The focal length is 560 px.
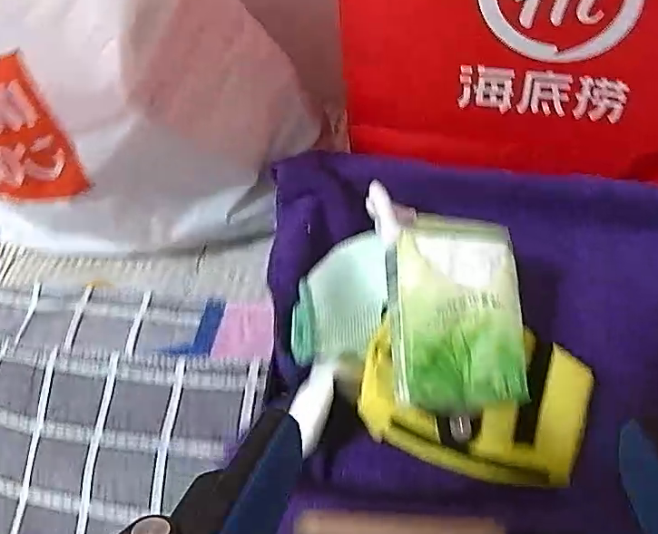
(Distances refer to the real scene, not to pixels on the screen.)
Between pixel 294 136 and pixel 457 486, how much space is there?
21.8 cm

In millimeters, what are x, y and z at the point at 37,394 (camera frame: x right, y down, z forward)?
(-176, 72, 292)

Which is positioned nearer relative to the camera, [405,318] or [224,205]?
[405,318]

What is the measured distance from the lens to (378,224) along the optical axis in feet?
0.896

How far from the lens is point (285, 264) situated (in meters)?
0.290

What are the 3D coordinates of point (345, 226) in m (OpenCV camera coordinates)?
(0.009, -0.024, 0.325)

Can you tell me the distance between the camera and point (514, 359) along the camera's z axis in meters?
0.224

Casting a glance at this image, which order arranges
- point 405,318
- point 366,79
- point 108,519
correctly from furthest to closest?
point 366,79, point 108,519, point 405,318

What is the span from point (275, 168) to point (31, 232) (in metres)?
0.179

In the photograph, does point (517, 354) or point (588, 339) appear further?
point (588, 339)

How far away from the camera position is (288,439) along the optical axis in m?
0.111

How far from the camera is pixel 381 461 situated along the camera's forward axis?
0.250 m

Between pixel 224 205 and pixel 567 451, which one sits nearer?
pixel 567 451

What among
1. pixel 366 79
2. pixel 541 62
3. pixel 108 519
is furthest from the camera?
pixel 366 79

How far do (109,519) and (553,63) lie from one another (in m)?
0.331

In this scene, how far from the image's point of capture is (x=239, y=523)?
0.085 meters

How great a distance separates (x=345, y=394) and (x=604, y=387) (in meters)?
0.137

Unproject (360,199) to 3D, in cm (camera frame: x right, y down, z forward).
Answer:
(1.9, -4.0, 33.4)

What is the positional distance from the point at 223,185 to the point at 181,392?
11.4 centimetres

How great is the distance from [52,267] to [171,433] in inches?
6.08

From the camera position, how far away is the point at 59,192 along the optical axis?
27.3 centimetres

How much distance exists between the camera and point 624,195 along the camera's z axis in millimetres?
308

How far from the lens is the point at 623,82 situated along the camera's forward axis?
0.265 meters
